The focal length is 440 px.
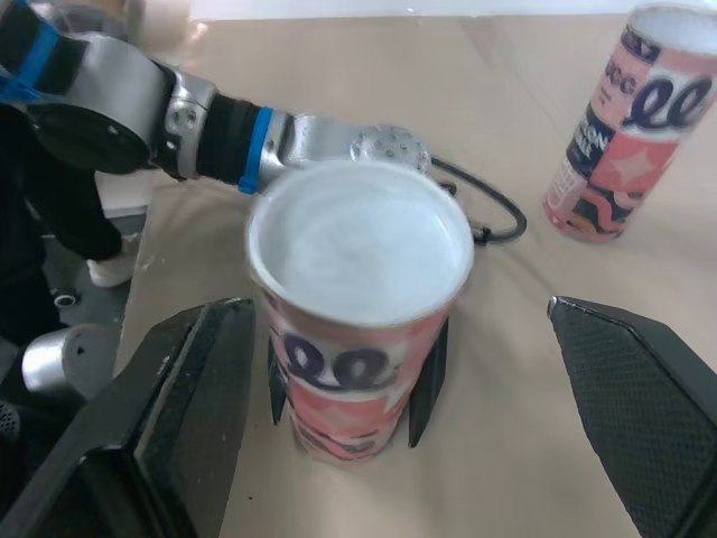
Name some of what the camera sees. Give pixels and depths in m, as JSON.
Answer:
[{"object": "white lid", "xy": [359, 241], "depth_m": 0.141}]

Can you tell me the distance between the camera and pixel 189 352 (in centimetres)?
6.9

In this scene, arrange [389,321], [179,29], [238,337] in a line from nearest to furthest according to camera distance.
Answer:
[238,337], [389,321], [179,29]

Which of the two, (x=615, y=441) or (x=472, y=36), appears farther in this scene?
(x=472, y=36)

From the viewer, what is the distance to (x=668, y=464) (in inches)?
2.57

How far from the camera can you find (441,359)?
232mm

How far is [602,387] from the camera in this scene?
3.26 inches

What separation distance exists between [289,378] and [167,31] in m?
0.54

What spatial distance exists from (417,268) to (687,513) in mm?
86

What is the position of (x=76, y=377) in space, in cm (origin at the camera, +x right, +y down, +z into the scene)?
(-24.2, 9.2, 37.4)

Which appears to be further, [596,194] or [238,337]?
[596,194]

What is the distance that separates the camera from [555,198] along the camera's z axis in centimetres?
34.4

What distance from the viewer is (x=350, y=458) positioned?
221 mm

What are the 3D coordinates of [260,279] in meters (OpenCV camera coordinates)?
(-0.028, 0.003, 0.124)

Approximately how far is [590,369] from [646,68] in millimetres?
249

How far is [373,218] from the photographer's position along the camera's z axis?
0.15 m

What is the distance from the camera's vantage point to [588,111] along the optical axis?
0.980 ft

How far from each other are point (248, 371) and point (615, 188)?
30.3 centimetres
